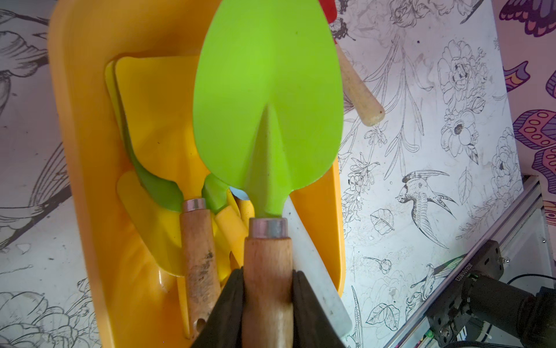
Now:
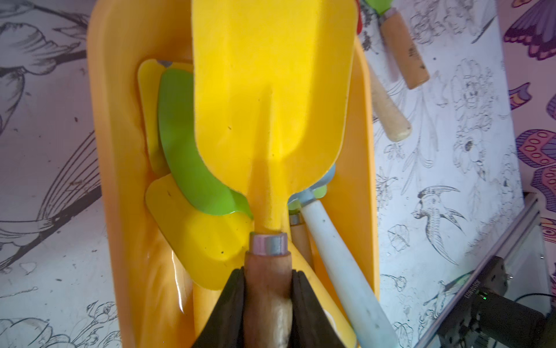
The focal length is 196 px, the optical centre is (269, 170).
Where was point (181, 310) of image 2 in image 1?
[163, 288]
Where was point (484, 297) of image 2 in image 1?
[475, 280]
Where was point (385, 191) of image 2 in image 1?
[366, 176]
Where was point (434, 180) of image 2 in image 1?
[420, 164]
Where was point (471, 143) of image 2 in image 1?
[461, 126]
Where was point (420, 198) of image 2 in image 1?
[405, 183]
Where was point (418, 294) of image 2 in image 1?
[404, 277]
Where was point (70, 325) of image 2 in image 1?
[63, 298]
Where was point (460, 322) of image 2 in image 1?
[450, 304]
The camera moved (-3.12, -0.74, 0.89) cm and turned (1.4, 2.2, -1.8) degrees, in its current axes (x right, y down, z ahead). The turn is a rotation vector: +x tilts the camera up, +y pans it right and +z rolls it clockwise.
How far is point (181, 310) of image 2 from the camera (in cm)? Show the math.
Same point in image 1: (163, 288)
Lens distortion: small, but non-square pixels can throw off triangulation
Depth ≈ 14.9 cm
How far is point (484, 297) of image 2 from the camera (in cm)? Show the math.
Same point in image 1: (475, 280)
Lens distortion: small, but non-square pixels can throw off triangulation
Depth ≈ 31.6 cm
